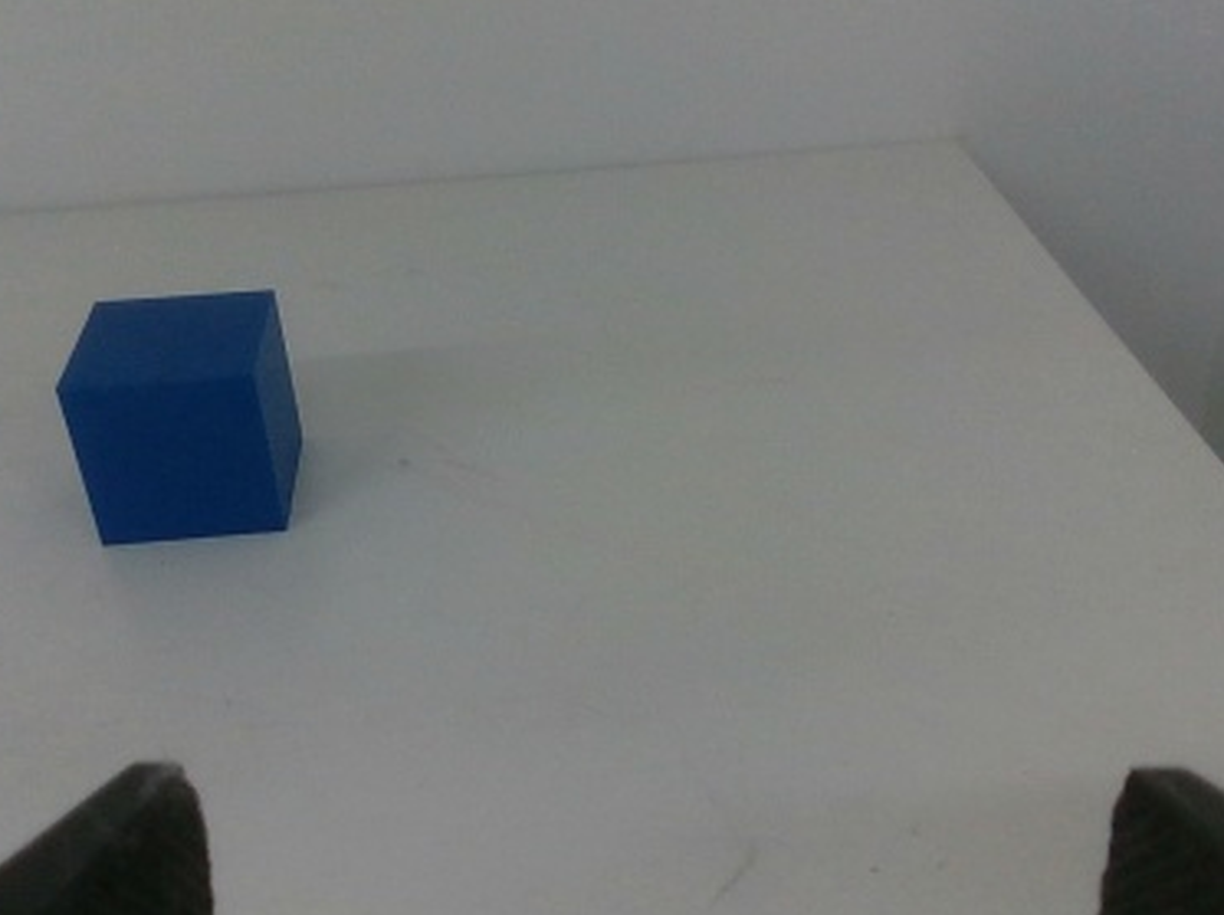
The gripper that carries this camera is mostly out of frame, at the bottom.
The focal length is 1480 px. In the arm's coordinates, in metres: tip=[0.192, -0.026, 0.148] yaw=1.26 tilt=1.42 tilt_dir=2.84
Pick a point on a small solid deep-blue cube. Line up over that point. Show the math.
Small solid deep-blue cube: at (175, 391)
Going straight down, the gripper lands: below the image
Gap right in the image ≈ -0.117 m
Gap up in the image ≈ 0.259 m
Image right, in the arm's axes = (cos(yaw), sin(yaw)) = (cos(1.26), sin(1.26)) = (0.306, 0.952)
Image up, in the arm's axes = (-sin(yaw), cos(yaw)) = (-0.952, 0.306)
Move = gap right · image right + gap up · image up = -0.117 · (0.306, 0.952) + 0.259 · (-0.952, 0.306) = (-0.282, -0.032) m
Goal = tip + move = (0.192, -0.026) + (-0.282, -0.032) = (-0.090, -0.058) m
Distance to move = √((-0.282)² + (-0.032)²) = 0.284 m
Already lined up (within 0.02 m)? 0.284 ≥ 0.02, so no
